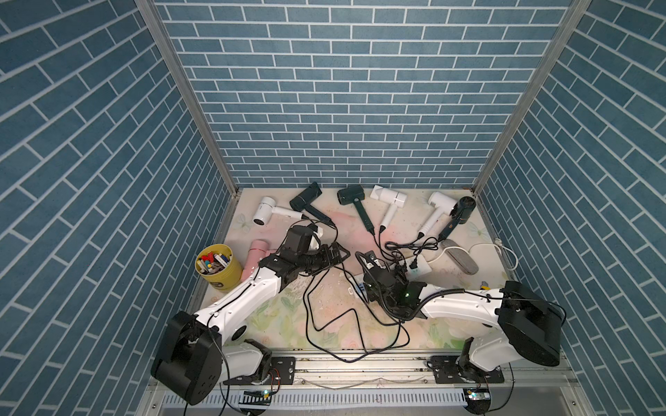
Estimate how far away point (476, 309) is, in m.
0.495
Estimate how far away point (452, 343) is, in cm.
81.3
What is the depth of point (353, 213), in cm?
114.2
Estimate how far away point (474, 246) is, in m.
1.035
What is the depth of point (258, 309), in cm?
87.0
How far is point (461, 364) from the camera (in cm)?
67.4
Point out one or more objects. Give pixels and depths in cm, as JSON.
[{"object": "dark green dryer right corner", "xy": [460, 212], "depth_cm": 106.8}, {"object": "dark green dryer angled nozzle", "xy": [302, 201], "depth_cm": 111.4}, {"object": "white hair dryer", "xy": [265, 208], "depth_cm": 109.3}]
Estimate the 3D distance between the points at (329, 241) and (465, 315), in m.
0.622
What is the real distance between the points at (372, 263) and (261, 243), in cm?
46.8
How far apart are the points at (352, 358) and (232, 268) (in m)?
0.475
